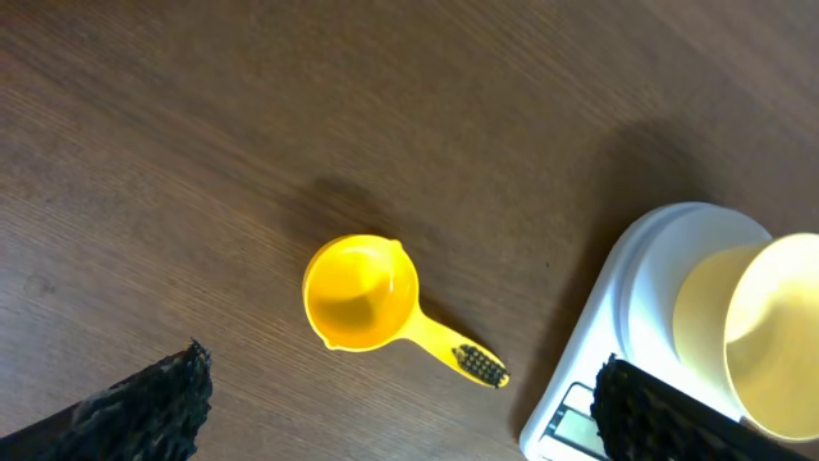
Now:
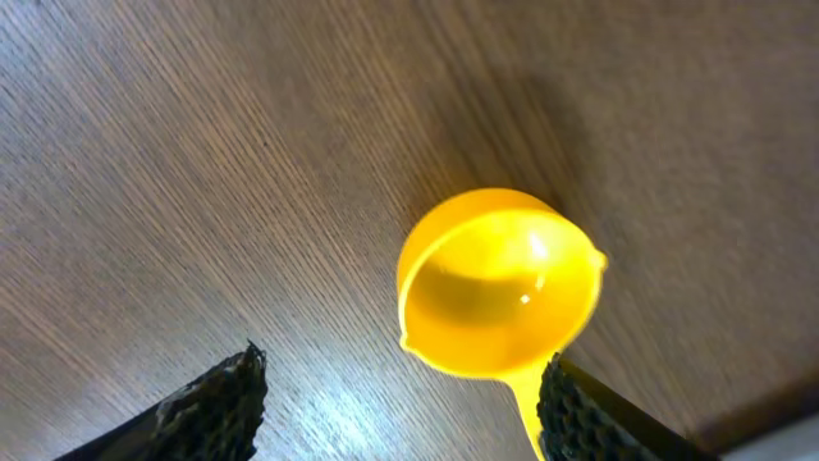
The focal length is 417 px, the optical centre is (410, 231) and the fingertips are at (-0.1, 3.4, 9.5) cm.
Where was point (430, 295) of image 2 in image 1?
[335, 317]
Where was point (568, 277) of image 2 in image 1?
[400, 264]
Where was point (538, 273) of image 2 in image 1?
[388, 271]
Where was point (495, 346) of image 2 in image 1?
[389, 322]
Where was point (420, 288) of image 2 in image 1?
[325, 316]
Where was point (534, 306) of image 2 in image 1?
[395, 290]
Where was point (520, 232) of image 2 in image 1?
[363, 255]
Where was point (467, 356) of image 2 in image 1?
[377, 336]
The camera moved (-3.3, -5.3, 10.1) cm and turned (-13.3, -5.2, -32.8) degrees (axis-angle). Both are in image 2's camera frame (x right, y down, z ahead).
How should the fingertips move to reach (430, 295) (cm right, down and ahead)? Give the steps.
In image 1: (335, 317)
Lens distortion: small
Corrected for the turn = (335, 317) rotated by (13.3, 5.2, 32.8) degrees = (365, 181)
Parallax in y = 181 − 295 = -114 px
Pixels from centre = 181 − 231 = -50 px
Depth = (focal length × move down − pixels from centre × move ahead) / parallax = (417 × (-5.3) − (-50) × 10.1) / (-114) = (-2210.1 − (-505)) / (-114) = -1705.1 / (-114) = 15.0 cm
Right of the camera = (x − centre x) × depth / focal length = (430 − 410) × 15.0 / 417 = 0.7 cm
Down from the camera = (y − centre y) × depth / focal length = (295 − 231) × 15.0 / 417 = 2.3 cm
Offset = (right, down, depth) − fingertips = (0.7, 2.3, 15.0) − (-0.1, 3.4, 9.5) = (0.8, -1.1, 5.5) cm
If I closed now, would that point be between the fingertips? no
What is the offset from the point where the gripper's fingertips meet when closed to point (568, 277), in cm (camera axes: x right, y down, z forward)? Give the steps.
In image 1: (400, 264)
Lens distortion: small
Corrected for the turn = (400, 264) rotated by (13.3, 5.2, 32.8) degrees = (447, 172)
Parallax in x = 447 − 568 = -121 px
Pixels from centre = 447 − 410 = 37 px
Depth = (focal length × move right − pixels from centre × move ahead) / parallax = (417 × (-3.3) − 37 × 10.1) / (-121) = (-1376.1 − 373.7) / (-121) = -1749.8 / (-121) = 14.5 cm
Right of the camera = (x − centre x) × depth / focal length = (568 − 410) × 14.5 / 417 = 5.5 cm
Down from the camera = (y − centre y) × depth / focal length = (277 − 231) × 14.5 / 417 = 1.6 cm
Offset = (right, down, depth) − fingertips = (5.5, 1.6, 14.5) − (-0.1, 3.4, 9.5) = (5.6, -1.8, 5.0) cm
If I closed now, would that point be between the fingertips? no
